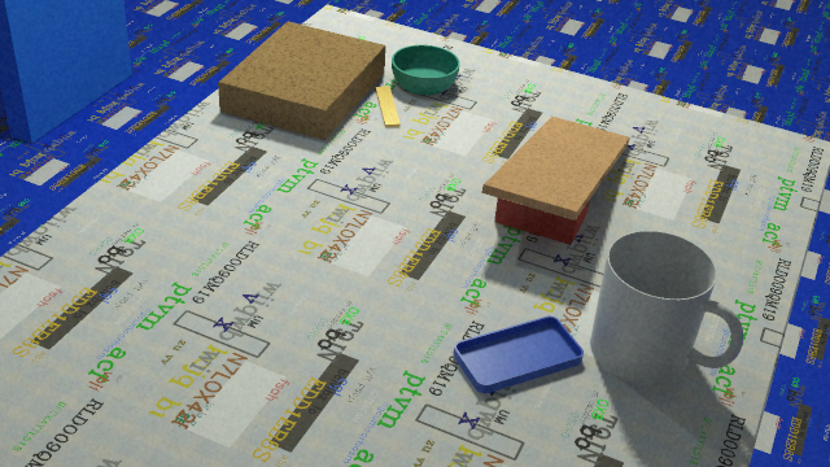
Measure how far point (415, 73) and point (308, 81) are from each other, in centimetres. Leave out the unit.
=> 15.7
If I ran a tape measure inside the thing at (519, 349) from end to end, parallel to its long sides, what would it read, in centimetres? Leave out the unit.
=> 10.0
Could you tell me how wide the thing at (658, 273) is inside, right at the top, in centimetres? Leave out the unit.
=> 8.7
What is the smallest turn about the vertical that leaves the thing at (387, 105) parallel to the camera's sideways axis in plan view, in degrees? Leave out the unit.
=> 81
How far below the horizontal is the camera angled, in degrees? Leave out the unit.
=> 38
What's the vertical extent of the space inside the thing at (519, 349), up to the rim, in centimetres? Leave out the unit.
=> 0.8
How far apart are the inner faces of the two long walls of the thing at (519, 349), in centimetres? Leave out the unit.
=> 5.2
